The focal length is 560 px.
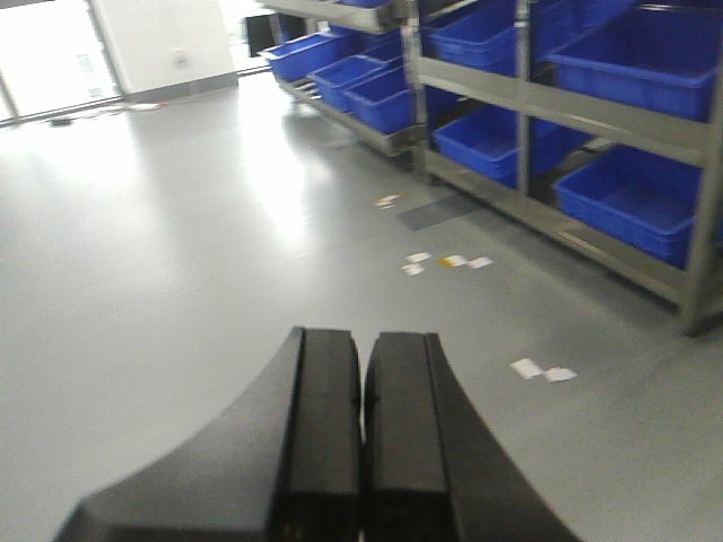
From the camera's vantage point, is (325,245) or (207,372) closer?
(207,372)

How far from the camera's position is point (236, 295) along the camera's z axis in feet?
6.33

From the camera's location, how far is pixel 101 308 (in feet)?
6.41

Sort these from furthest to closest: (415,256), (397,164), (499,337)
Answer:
(397,164)
(415,256)
(499,337)

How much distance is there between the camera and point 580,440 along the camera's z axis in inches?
49.75

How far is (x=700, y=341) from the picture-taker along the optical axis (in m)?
1.46

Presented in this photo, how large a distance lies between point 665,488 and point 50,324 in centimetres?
179.6

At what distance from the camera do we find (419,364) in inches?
4.15

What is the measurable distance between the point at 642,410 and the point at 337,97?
208.1cm

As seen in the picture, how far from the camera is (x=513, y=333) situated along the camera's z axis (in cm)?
159.0

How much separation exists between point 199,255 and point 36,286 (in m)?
0.59

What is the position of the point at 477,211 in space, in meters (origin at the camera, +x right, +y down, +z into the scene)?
(0.510, -0.138, 2.227)

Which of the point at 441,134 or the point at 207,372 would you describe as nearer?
the point at 207,372

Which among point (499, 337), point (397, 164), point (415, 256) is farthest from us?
point (397, 164)

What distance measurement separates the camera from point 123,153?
3376mm

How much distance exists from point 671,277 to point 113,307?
5.541 feet

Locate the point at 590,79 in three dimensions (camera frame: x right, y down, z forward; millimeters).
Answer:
(635, -437, 1502)

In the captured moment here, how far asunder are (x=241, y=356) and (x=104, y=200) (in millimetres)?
1531

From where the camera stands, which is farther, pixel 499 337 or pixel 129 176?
pixel 129 176

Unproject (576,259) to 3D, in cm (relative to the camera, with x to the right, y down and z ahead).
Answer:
(74.1, 3.9, 185.1)

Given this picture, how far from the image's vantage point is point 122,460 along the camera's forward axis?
1.38 meters

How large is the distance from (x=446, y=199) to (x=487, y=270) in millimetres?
560

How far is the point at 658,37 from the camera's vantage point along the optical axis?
1581 millimetres
